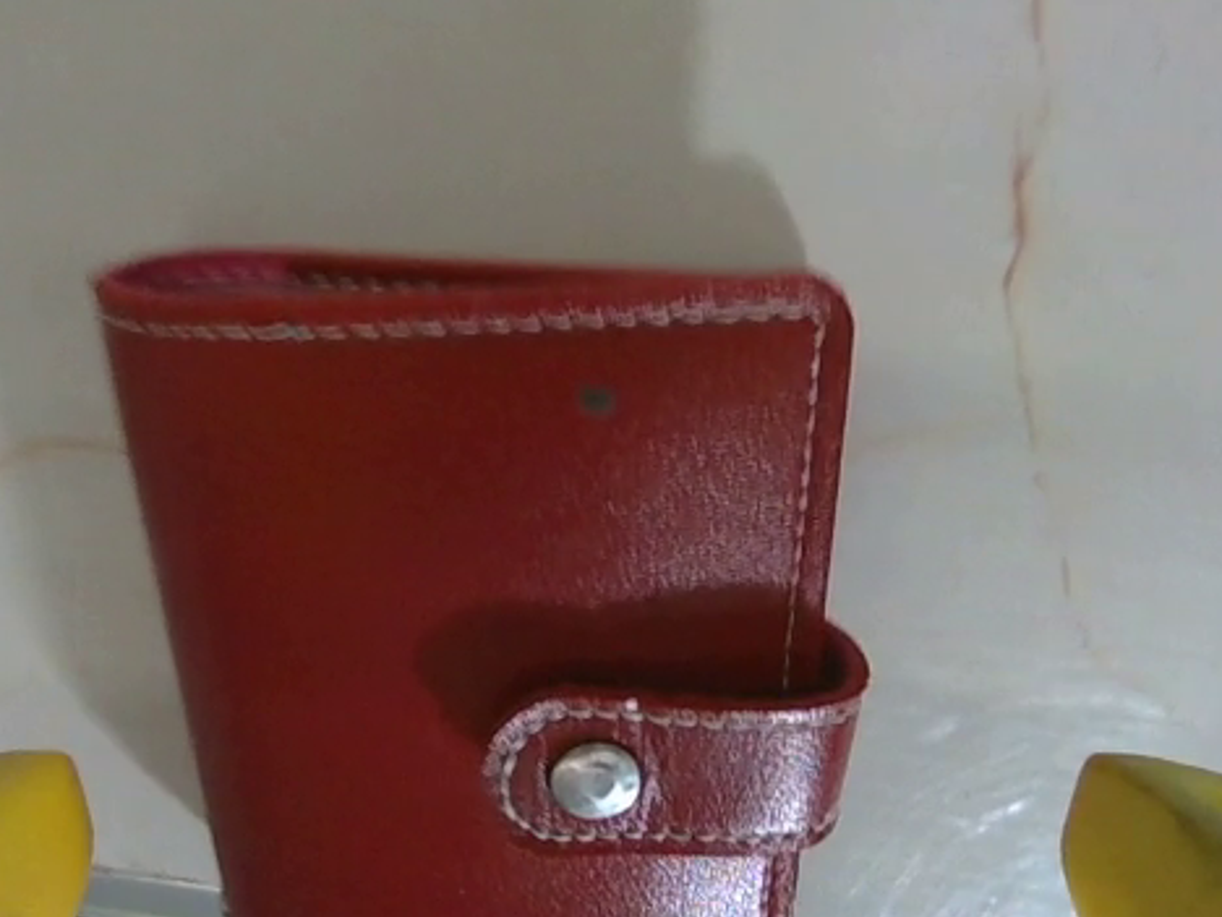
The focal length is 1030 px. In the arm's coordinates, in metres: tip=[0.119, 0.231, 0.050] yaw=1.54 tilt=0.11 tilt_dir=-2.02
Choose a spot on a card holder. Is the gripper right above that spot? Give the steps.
Card holder: pixel (479, 602)
Spot straight below the gripper: (590, 723)
Offset right in the image ≈ -0.011 m
Offset up in the image ≈ 0.013 m
Image right, in the arm's axes = (cos(yaw), sin(yaw)) = (cos(1.54), sin(1.54)) = (0.031, 1.000)
Image up, in the arm's axes = (-sin(yaw), cos(yaw)) = (-1.000, 0.031)
Move = offset right * image right + offset up * image up = -0.011 * (0.031, 1.000) + 0.013 * (-1.000, 0.031) = (-0.013, -0.011) m
Goal = tip + move = (0.119, 0.231) + (-0.013, -0.011) = (0.106, 0.220) m
Length of the move = sqrt((-0.013)^2 + (-0.011)^2) = 0.017 m
Lined up (within 0.02 m)? 0.017 < 0.02, so yes
